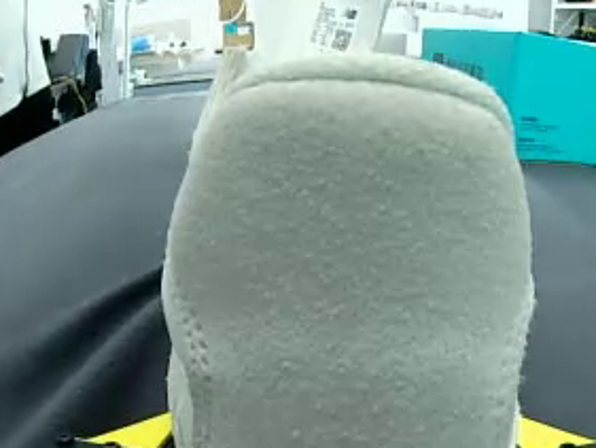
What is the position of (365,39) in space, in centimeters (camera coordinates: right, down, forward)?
(2.8, -8.1, 18.1)

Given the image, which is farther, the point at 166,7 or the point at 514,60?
the point at 166,7

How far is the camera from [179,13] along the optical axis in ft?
14.156

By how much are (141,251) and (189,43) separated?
4713 millimetres

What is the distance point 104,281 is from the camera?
0.234m

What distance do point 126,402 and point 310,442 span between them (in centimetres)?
12.1

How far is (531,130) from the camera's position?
41.6cm

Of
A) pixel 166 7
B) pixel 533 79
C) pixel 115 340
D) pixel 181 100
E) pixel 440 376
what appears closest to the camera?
pixel 440 376

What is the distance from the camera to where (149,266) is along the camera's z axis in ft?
0.811

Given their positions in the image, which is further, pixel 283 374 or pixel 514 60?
pixel 514 60

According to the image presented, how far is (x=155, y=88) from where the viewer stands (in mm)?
1303

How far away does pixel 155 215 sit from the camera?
0.314 m

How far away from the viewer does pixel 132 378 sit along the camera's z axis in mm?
163

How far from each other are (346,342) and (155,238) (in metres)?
0.243

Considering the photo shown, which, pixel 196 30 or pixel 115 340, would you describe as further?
pixel 196 30

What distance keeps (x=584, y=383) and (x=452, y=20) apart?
4301mm

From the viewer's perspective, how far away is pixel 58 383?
0.160 m

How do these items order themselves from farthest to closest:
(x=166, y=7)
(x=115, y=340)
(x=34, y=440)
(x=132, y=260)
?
(x=166, y=7), (x=132, y=260), (x=115, y=340), (x=34, y=440)

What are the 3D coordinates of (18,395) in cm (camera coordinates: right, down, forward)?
(-12.0, 6.9, 15.0)

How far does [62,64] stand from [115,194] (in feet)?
7.519

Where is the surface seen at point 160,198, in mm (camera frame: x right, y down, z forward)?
(-111, -21, 347)

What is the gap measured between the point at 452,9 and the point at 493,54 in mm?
3921

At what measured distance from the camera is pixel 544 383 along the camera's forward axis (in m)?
0.151
